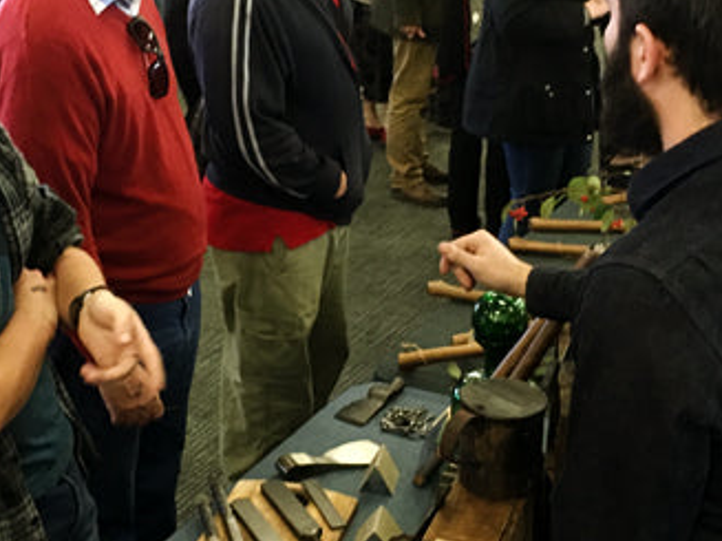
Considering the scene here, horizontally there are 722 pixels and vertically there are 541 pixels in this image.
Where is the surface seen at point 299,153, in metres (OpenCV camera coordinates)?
(-0.13, -0.24, 2.24)

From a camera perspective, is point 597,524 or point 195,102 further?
point 195,102

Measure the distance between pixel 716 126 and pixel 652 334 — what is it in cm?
21

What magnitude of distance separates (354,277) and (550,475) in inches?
109

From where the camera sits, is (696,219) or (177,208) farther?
(177,208)

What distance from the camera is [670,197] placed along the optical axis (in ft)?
3.34

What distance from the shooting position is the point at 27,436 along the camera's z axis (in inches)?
55.4

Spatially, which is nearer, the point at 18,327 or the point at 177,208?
the point at 18,327

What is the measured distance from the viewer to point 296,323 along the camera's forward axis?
243 centimetres

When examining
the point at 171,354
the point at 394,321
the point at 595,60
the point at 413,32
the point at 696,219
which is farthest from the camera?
the point at 413,32

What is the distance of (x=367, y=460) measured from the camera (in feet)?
5.63

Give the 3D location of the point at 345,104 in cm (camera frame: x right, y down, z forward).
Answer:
(-3, -36, 236)

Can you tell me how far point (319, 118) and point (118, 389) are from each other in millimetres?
1006

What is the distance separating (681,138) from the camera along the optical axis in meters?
1.05

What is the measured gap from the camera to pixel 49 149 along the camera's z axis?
1.79 metres

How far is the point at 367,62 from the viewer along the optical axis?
18.0 feet

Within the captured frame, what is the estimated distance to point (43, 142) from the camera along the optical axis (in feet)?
5.85

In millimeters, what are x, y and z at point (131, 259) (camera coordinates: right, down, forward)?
(-423, -20, 2004)

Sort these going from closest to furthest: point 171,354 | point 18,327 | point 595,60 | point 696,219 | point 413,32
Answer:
point 696,219, point 18,327, point 171,354, point 595,60, point 413,32

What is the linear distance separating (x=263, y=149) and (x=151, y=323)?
423mm

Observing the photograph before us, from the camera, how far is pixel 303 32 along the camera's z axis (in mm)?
2216

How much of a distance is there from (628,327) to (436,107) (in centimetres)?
378

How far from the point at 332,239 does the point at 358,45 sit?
3.21 m
